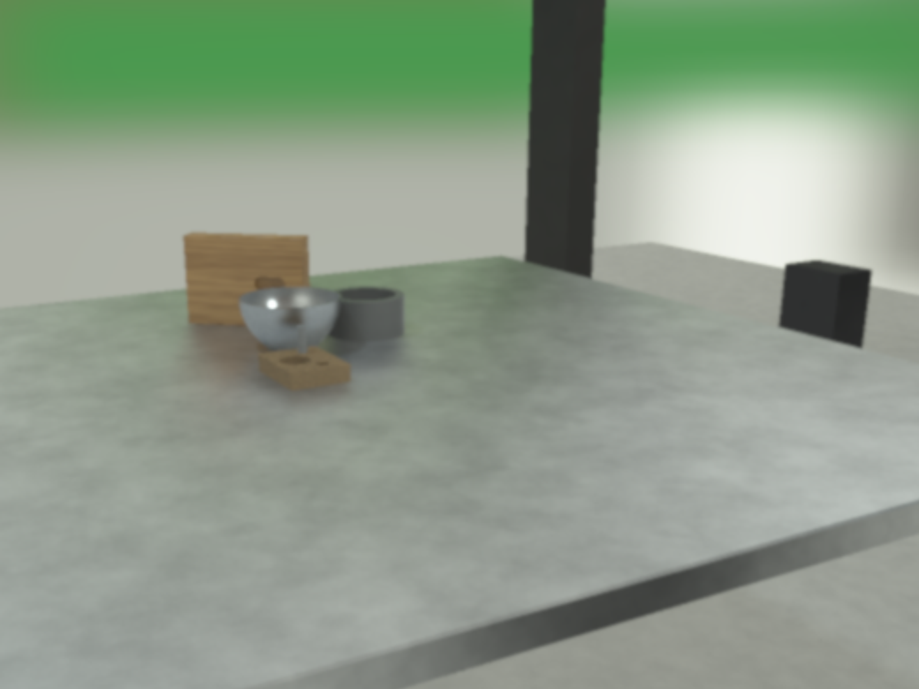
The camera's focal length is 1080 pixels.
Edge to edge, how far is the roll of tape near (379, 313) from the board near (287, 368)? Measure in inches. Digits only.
4.1
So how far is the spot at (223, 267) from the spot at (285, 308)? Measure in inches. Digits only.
7.8
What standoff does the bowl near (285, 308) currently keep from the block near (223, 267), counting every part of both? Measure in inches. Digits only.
1.3
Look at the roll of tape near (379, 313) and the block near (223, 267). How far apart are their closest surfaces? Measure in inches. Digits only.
1.3
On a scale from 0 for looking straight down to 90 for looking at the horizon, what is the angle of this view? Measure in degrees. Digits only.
76
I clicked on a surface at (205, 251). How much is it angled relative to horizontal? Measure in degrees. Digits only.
90
